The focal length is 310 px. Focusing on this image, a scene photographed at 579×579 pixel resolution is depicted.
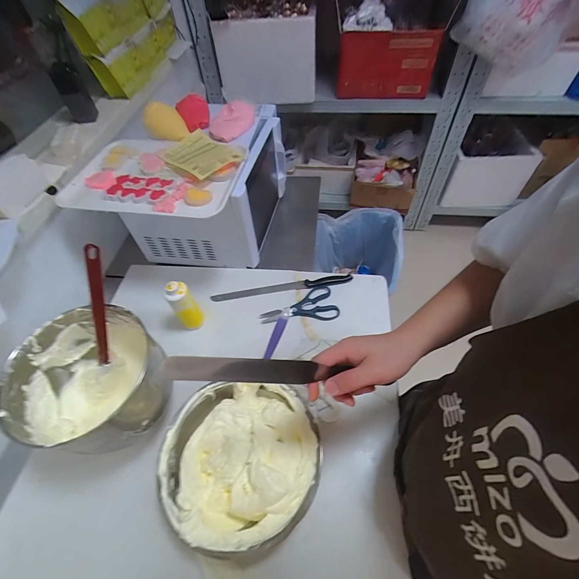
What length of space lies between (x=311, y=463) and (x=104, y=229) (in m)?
0.705

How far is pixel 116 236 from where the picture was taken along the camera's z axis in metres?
0.784

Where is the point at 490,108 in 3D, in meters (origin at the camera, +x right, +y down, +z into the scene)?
(0.841, -0.757, 1.282)

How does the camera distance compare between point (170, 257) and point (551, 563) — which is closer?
point (551, 563)

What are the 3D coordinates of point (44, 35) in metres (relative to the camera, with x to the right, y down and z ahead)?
(-0.617, -0.640, 0.771)

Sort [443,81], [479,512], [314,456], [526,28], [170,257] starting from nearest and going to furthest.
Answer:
[479,512], [314,456], [170,257], [526,28], [443,81]

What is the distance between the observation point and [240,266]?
846mm

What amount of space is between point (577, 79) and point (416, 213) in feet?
2.729

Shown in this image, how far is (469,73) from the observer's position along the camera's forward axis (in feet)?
4.194

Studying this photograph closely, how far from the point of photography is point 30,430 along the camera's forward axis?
470mm

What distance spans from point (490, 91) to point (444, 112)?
19.9 cm

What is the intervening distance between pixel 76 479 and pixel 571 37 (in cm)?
201.6

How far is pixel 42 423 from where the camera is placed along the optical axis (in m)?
0.518

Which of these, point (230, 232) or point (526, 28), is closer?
point (230, 232)

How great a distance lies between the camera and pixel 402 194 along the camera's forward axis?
5.646 ft

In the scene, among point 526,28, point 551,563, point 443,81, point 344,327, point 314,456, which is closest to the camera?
point 551,563

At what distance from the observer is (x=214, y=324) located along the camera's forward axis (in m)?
0.743

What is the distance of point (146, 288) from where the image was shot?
0.813 meters

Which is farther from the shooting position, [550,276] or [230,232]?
[230,232]

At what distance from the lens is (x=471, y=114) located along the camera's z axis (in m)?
1.422

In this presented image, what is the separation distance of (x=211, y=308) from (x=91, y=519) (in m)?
0.459

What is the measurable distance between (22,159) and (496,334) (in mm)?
886

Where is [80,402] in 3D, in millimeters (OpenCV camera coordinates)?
(-410, 222, 600)
